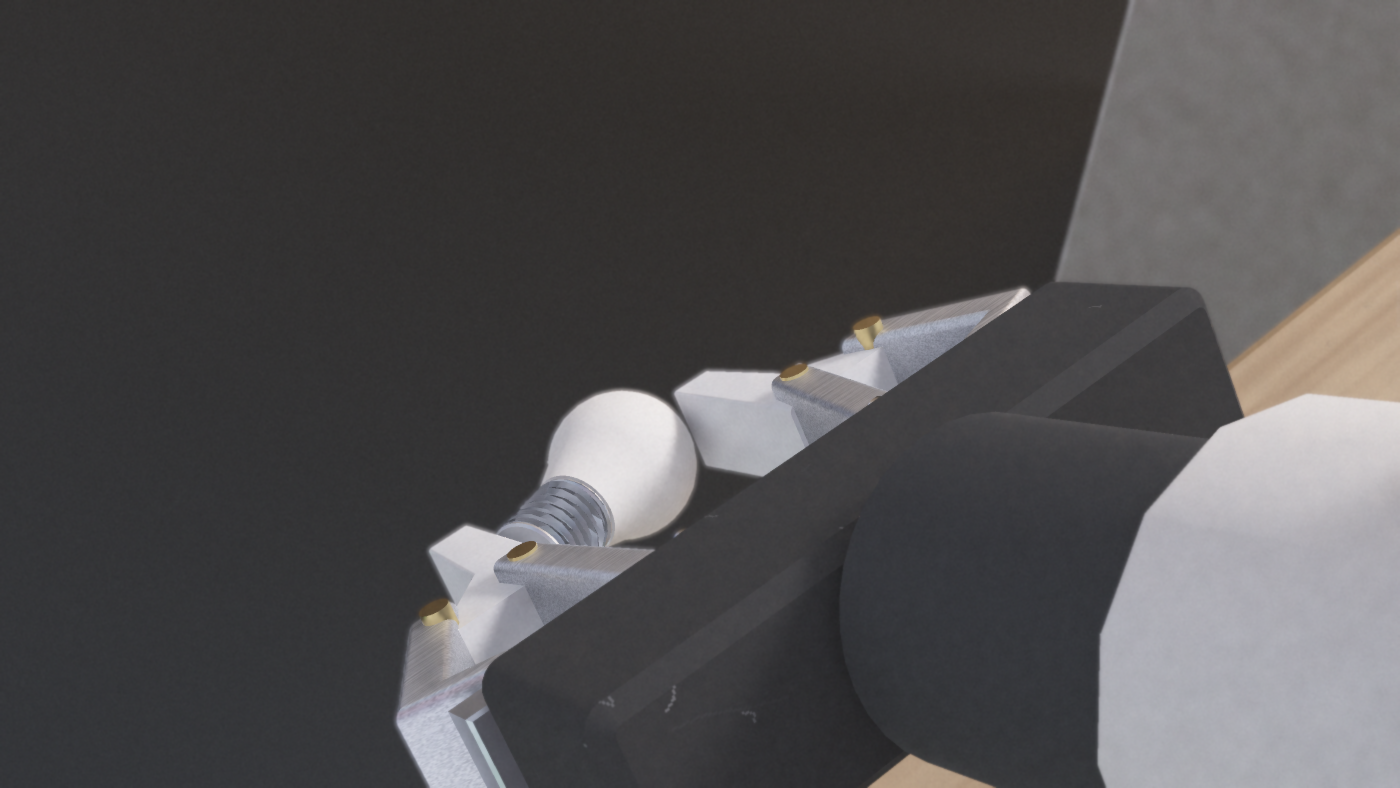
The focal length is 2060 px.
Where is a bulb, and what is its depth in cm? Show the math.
Position in the image: (610, 474)
Endpoints: (549, 450), (670, 521)
Span in the image = √((670 - 549)² + (521 - 450)²) = 140 px
True span ≈ 2.2 cm
Depth = focal length · true span / span in the image = 2060 · 2.2 / 140 = 32.4 cm
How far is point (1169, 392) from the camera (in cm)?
26.1
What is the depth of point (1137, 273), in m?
1.249
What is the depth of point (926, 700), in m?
0.222
